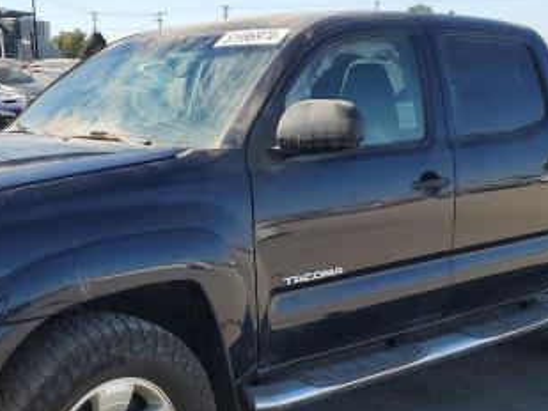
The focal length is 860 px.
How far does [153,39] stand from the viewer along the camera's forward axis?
4072 mm

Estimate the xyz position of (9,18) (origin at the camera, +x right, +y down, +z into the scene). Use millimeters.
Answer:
(-22699, -16061, 73552)

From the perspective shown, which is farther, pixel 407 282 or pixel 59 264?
pixel 407 282

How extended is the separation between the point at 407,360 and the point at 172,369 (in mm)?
1232

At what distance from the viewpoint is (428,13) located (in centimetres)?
419

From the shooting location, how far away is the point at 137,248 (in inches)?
108

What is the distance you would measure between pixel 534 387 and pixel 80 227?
3.03 metres

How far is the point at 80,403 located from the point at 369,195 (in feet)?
4.80

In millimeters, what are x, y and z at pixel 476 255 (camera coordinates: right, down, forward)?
(933, 237, 4068)

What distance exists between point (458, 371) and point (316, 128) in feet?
7.69

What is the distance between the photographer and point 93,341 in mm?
2628

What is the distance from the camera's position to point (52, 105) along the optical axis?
4106 mm

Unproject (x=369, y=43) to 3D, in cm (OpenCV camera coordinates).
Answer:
(41, -70, 379)

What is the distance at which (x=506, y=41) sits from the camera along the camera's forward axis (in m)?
4.50

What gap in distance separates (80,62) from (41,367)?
2316 millimetres

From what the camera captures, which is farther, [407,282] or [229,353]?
[407,282]

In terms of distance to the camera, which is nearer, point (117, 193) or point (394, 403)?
point (117, 193)

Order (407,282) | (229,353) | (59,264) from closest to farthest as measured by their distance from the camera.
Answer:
(59,264) < (229,353) < (407,282)

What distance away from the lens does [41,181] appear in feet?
8.82

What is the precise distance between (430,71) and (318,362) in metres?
1.41

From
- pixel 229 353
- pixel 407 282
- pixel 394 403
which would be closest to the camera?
pixel 229 353

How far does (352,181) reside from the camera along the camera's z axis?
135 inches

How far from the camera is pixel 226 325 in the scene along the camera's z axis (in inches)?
120
